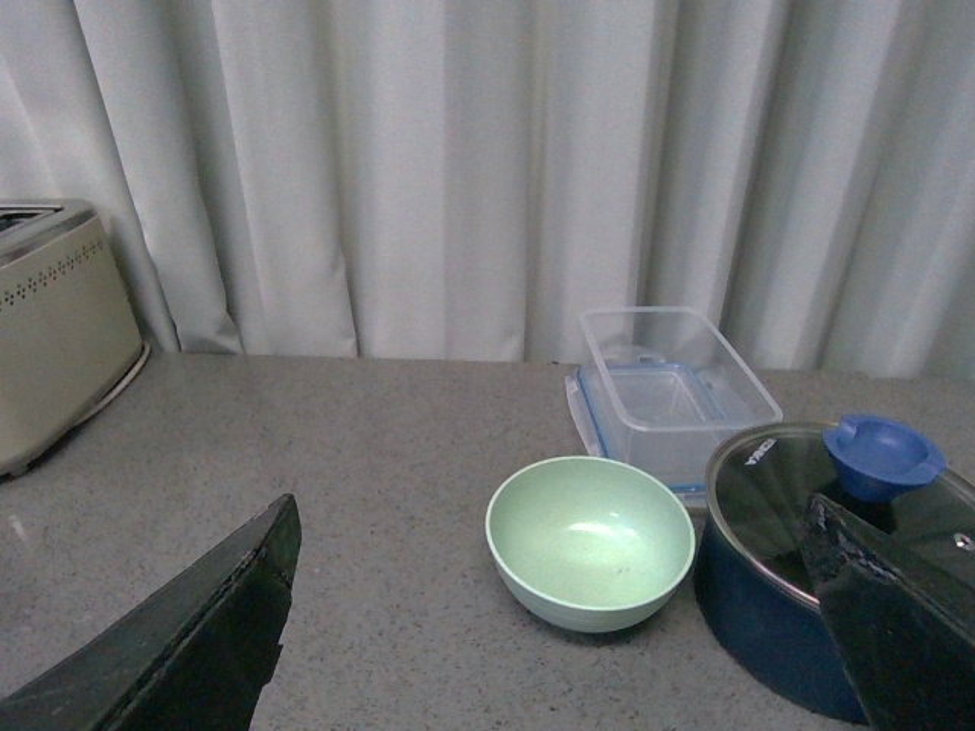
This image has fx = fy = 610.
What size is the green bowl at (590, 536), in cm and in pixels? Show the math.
Real size ≈ 12.7 cm
Edge pixels: (489, 544), (693, 544)
Apparent size = 693 - 489 = 204 px
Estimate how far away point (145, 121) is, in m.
0.540
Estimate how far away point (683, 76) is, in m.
0.568
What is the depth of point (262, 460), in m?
0.541
